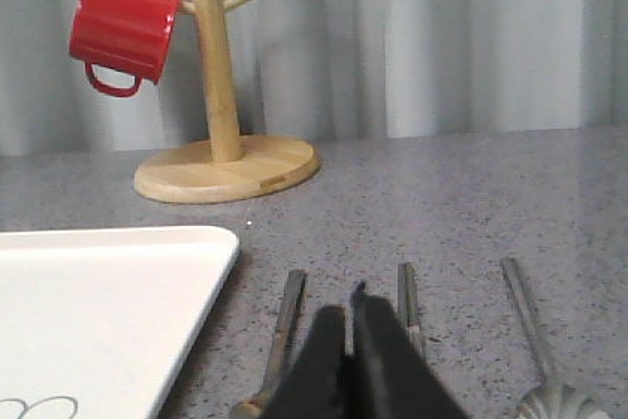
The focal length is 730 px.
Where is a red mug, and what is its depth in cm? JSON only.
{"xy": [124, 18], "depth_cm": 52.5}
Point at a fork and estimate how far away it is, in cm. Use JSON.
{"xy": [283, 340], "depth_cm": 34.4}
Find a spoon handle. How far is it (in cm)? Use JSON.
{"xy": [516, 283], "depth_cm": 38.5}
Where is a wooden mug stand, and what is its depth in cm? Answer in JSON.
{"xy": [231, 165], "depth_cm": 58.8}
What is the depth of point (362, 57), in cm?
67.6
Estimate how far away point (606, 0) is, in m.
0.645
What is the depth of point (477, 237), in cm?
45.2
